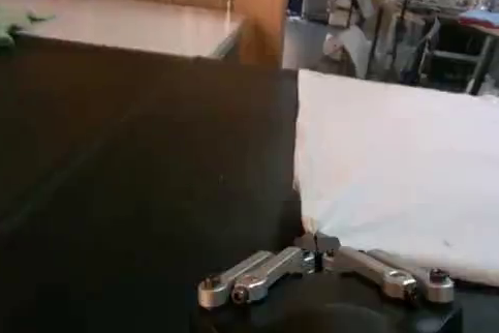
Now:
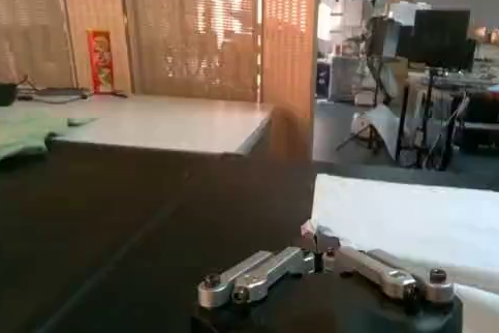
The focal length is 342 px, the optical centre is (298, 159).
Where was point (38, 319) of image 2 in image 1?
[48, 173]
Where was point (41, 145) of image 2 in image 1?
[7, 37]
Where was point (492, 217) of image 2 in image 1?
[429, 121]
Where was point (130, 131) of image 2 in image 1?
[96, 31]
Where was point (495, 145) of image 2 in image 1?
[460, 75]
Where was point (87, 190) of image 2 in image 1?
[64, 82]
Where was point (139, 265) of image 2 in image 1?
[127, 141]
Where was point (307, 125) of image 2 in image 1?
[278, 43]
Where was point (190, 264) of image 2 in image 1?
[171, 142]
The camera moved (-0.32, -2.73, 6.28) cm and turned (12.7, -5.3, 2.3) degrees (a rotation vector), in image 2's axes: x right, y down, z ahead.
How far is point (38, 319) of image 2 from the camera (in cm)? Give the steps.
Same point in image 1: (48, 173)
Lens distortion: small
Without the rotation = (48, 173) rotated by (-12.7, 5.3, -2.3) degrees = (88, 257)
Parallax in y = 257 - 319 = -62 px
Pixels from centre = 257 - 159 = 98 px
Depth = (focal length * move down - pixels from centre * move ahead) / parallax = (342 * (-2.73) - 98 * 6.28) / (-62) = (-933.66 - 615.44) / (-62) = -1549.1 / (-62) = 25.0 cm
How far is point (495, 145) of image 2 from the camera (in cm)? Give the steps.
Same point in image 1: (460, 75)
Lens distortion: small
Without the rotation = (460, 75) rotated by (-12.7, 5.3, -2.3) degrees = (493, 143)
Parallax in x = 493 - 495 = -2 px, too small to triangulate
Depth: about 392.8 cm
